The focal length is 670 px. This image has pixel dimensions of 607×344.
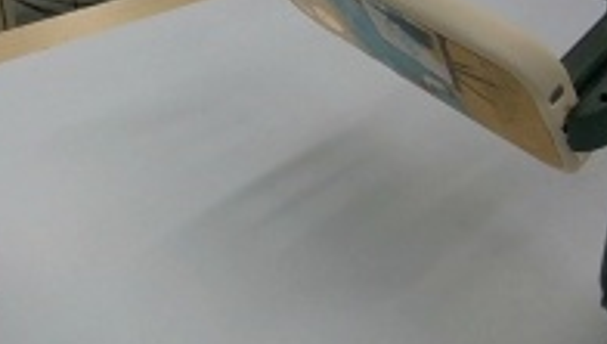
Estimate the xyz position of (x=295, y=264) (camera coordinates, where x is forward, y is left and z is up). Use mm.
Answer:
(303, 4, -41)

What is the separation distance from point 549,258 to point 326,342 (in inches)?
4.57

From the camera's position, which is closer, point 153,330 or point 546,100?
point 546,100

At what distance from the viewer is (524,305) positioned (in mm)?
295

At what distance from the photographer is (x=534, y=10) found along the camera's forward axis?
548 mm

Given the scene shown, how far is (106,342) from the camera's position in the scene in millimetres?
260

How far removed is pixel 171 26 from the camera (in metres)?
0.502

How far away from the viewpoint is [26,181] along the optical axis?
33.9cm

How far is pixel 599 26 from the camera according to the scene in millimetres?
223

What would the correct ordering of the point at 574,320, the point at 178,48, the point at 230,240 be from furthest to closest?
the point at 178,48 > the point at 230,240 > the point at 574,320

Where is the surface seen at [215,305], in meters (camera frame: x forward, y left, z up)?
(0.280, 0.037, -0.055)

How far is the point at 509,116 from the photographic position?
237 mm

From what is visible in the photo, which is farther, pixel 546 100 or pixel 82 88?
pixel 82 88

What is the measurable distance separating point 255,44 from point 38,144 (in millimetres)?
181

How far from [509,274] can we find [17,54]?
1.257 feet

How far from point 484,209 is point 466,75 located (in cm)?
12.6

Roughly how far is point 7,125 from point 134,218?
0.388 ft

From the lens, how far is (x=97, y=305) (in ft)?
0.902

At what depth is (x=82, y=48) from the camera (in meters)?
0.461

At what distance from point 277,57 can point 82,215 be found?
20.0 centimetres

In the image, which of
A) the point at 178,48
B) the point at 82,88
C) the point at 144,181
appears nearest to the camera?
the point at 144,181

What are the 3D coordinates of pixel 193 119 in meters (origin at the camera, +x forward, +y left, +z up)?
(0.397, 0.067, 0.032)

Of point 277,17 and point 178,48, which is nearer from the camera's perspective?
point 178,48
